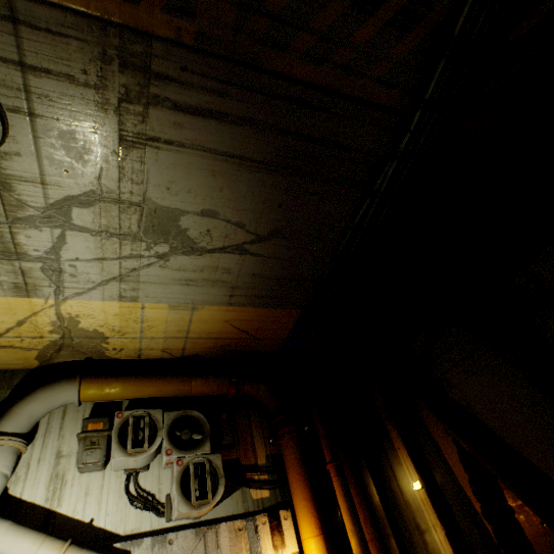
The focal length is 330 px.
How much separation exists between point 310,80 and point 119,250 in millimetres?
3353

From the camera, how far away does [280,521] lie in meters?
5.43

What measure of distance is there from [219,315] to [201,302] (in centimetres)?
55

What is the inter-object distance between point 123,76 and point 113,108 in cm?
35

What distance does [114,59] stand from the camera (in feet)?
10.4

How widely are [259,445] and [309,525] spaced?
5.63ft

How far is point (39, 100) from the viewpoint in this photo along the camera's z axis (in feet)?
10.7

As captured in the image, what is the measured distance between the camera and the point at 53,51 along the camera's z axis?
3.03 m

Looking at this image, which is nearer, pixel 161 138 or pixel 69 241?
pixel 161 138

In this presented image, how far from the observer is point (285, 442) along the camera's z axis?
6245 mm

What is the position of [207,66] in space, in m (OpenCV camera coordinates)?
(-0.72, -2.14, 3.41)

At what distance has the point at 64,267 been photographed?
468cm

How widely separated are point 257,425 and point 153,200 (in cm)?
508

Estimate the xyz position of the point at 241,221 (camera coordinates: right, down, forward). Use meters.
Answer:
(-0.54, -0.80, 4.85)

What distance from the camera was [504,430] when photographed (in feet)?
15.1

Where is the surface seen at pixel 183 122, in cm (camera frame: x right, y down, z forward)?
(-107, -173, 372)

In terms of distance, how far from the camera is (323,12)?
11.0ft

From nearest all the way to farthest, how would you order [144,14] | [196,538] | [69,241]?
[144,14], [69,241], [196,538]

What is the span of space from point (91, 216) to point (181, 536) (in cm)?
498

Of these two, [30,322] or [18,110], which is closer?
[18,110]

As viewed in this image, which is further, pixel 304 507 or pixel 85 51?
pixel 304 507

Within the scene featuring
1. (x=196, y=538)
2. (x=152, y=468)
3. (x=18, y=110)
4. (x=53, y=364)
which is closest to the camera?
(x=18, y=110)

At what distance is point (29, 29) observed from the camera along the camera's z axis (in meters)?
2.88
